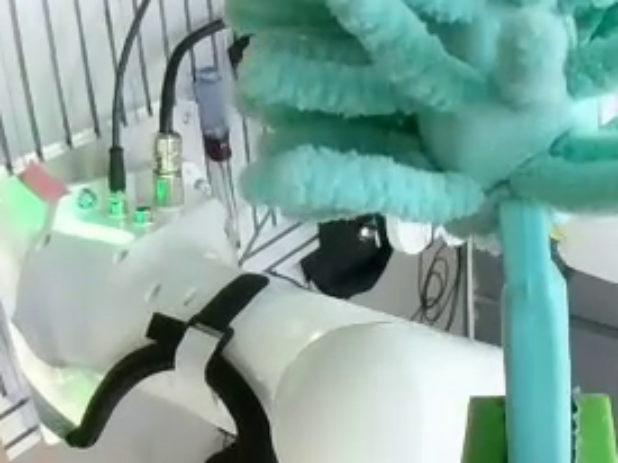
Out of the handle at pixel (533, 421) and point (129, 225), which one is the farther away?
point (129, 225)
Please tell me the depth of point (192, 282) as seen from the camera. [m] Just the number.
0.553
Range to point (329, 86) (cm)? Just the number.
11.2
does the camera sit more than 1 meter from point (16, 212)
no
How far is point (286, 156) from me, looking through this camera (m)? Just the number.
0.111
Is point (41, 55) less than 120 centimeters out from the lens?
yes
